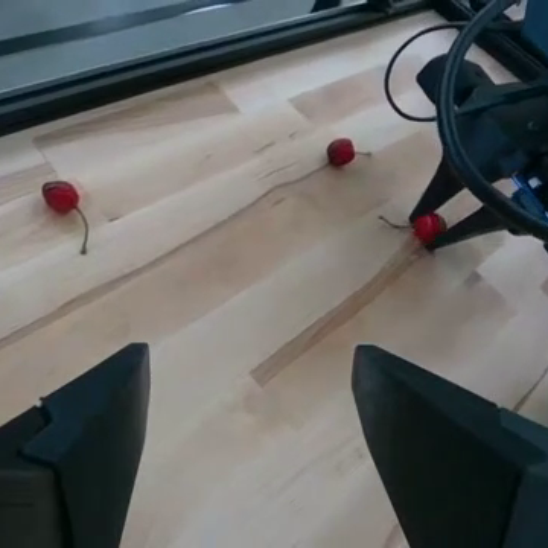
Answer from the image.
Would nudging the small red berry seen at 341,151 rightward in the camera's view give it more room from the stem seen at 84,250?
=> Yes.
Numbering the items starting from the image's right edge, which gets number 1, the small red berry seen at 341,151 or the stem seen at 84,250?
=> The small red berry.
